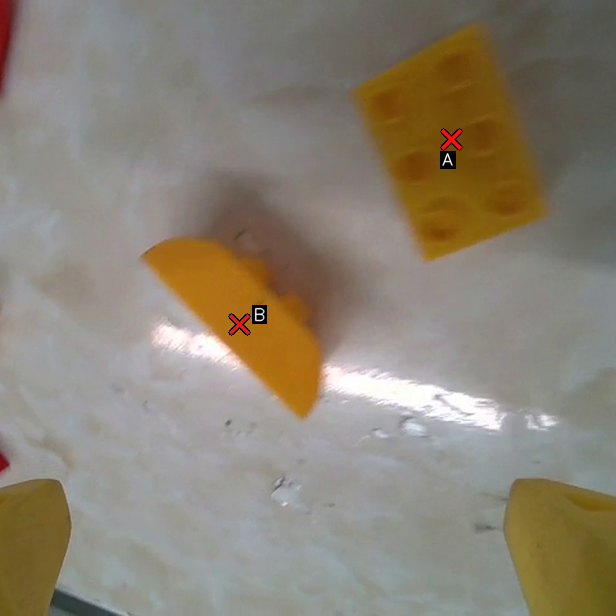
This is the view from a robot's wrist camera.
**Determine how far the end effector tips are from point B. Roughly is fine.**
6cm

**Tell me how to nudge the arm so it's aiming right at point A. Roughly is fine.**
right by 4cm, then up by 6cm

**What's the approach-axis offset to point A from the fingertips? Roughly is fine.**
6cm

